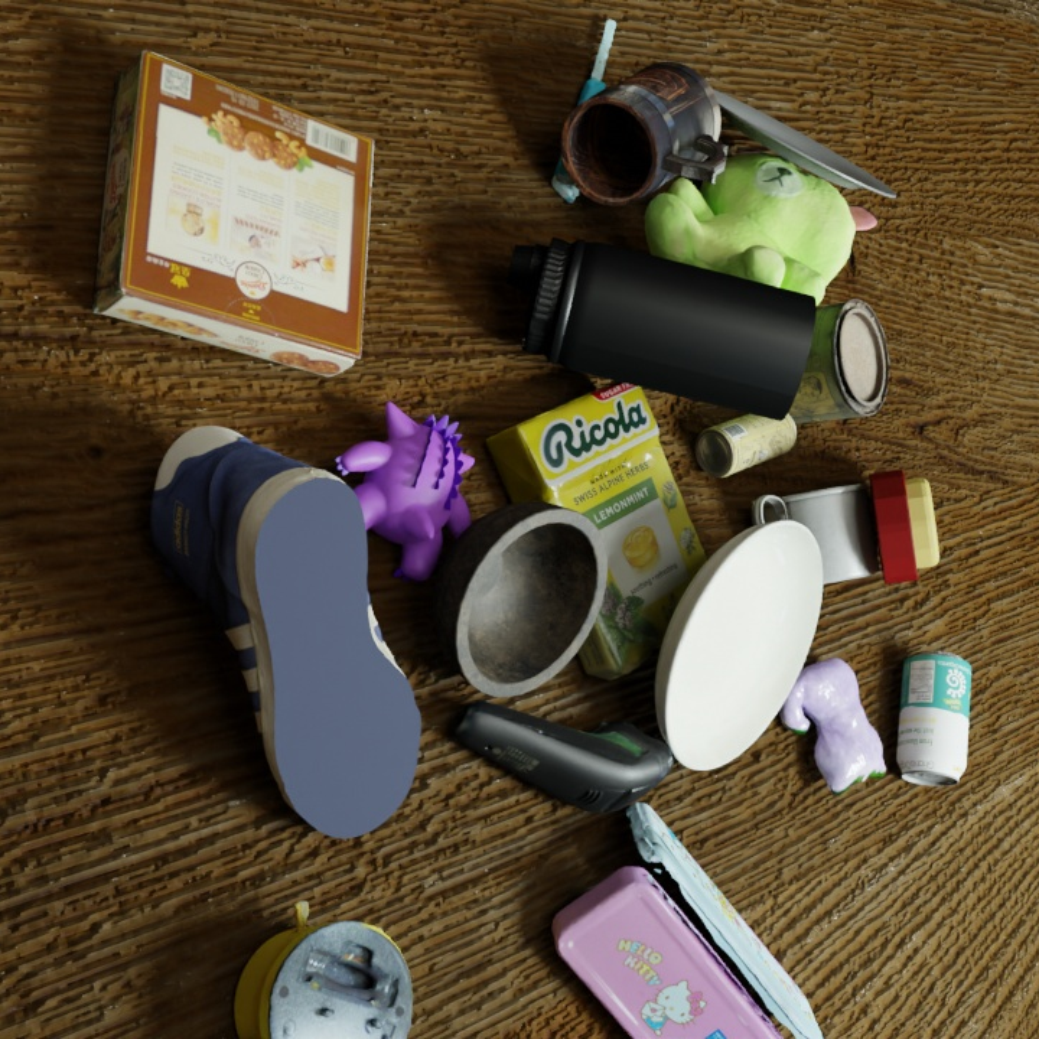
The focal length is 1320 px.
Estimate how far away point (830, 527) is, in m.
0.955
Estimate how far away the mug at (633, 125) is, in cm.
93.6
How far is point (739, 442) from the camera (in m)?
0.981
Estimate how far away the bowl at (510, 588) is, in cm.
80.3
